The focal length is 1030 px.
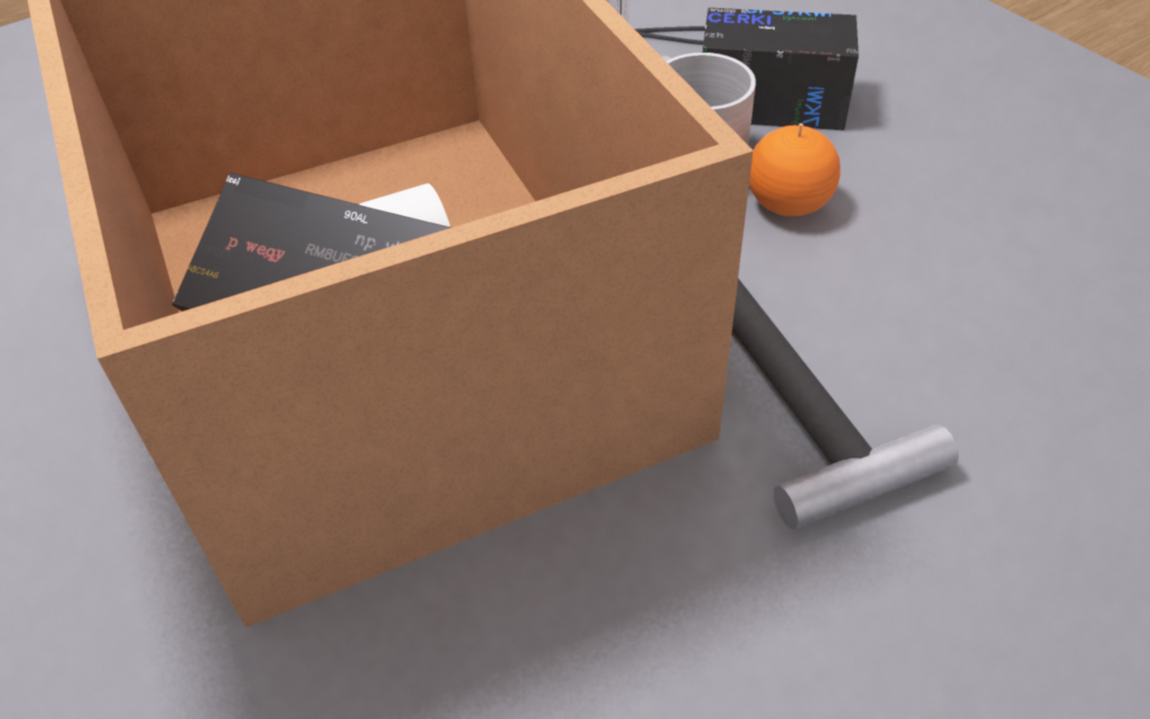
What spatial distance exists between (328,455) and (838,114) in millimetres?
547

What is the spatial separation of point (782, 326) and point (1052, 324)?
0.183 metres

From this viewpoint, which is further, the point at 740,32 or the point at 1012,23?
the point at 1012,23

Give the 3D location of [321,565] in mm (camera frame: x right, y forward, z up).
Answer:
(-138, 559, -112)

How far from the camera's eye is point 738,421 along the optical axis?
2.153 ft

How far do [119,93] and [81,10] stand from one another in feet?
0.212

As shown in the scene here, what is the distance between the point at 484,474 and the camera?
56.7cm

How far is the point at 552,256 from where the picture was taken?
1.559ft

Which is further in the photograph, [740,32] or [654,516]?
[740,32]

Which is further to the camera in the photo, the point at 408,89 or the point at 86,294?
the point at 408,89

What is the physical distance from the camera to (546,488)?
0.602m

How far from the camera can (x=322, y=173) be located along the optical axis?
839mm

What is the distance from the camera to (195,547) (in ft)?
1.982

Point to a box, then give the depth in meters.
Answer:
(791, 62), 0.823 meters

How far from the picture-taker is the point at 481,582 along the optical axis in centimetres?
58.3

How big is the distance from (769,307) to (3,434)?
0.518m

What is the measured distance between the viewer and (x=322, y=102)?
80.9 centimetres

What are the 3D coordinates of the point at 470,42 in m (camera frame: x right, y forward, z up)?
(-0.084, 0.828, 0.255)
